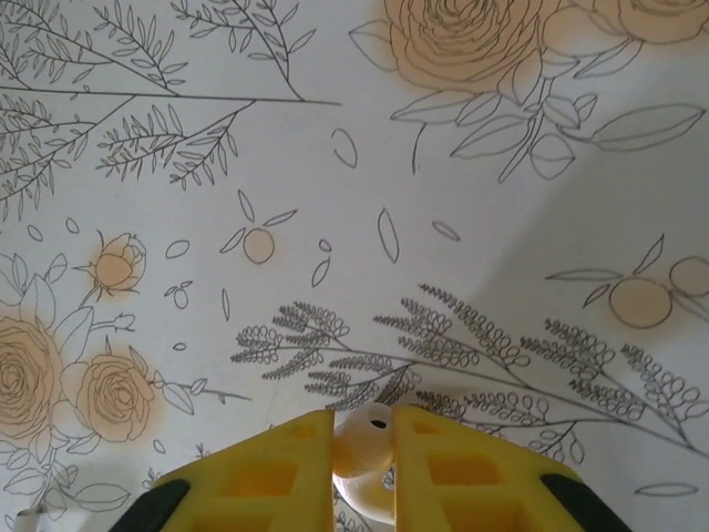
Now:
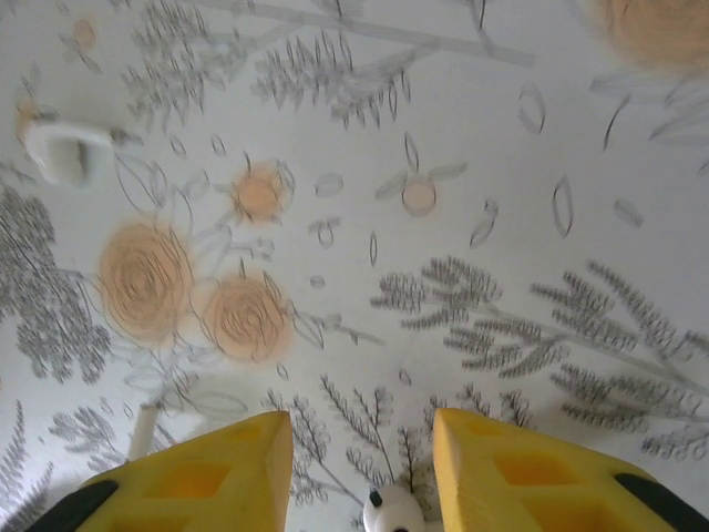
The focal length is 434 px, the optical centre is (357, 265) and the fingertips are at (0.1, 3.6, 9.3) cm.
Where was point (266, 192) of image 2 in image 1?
[121, 263]
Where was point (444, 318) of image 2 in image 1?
[301, 363]
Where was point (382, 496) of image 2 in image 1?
out of view
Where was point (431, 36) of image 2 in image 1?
[247, 99]
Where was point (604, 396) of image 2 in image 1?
[462, 416]
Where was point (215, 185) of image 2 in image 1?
[73, 265]
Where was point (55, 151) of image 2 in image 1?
out of view
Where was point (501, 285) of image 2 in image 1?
[346, 321]
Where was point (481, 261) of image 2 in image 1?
[324, 300]
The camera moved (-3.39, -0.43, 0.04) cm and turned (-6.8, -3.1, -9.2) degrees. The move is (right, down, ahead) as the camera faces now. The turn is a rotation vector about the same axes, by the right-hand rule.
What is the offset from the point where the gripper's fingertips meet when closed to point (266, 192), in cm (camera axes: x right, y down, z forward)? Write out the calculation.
In image 1: (121, 263)
Lens distortion: small
Corrected for the turn = (121, 263) rotated by (6.8, 3.1, 9.2) degrees = (155, 177)
Shift in x = 155 - 266 = -111 px
Pixels from centre = 155 - 357 = -202 px
Depth = (focal length × move right - pixels from centre × move ahead) / shift = (434 × (-3.39) - (-202) × 0.04) / (-111) = (-1471.26 - (-8.08)) / (-111) = -1463.18 / (-111) = 13.2 cm
Right of the camera = (x - centre x) × depth / focal length = (266 - 357) × 13.2 / 434 = -2.8 cm
Down from the camera = (y - centre y) × depth / focal length = (192 - 265) × 13.2 / 434 = -2.2 cm
Offset = (right, down, depth) - fingertips = (-2.8, -2.2, 13.2) - (0.1, 3.6, 9.3) = (-2.9, -5.8, 3.9) cm
Between the fingers? no
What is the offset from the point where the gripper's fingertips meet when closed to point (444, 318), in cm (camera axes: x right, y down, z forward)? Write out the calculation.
In image 1: (301, 363)
Lens distortion: small
Corrected for the turn = (301, 363) rotated by (6.8, 3.1, 9.2) degrees = (315, 302)
Shift in x = 315 - 444 = -129 px
Pixels from centre = 315 - 357 = -42 px
Depth = (focal length × move right - pixels from centre × move ahead) / shift = (434 × (-3.39) - (-42) × 0.04) / (-129) = (-1471.26 - (-1.68)) / (-129) = -1469.58 / (-129) = 11.4 cm
Right of the camera = (x - centre x) × depth / focal length = (444 - 357) × 11.4 / 434 = 2.3 cm
Down from the camera = (y - centre y) × depth / focal length = (318 - 265) × 11.4 / 434 = 1.4 cm
Offset = (right, down, depth) - fingertips = (2.3, 1.4, 11.4) - (0.1, 3.6, 9.3) = (2.2, -2.2, 2.1) cm
Between the fingers? no
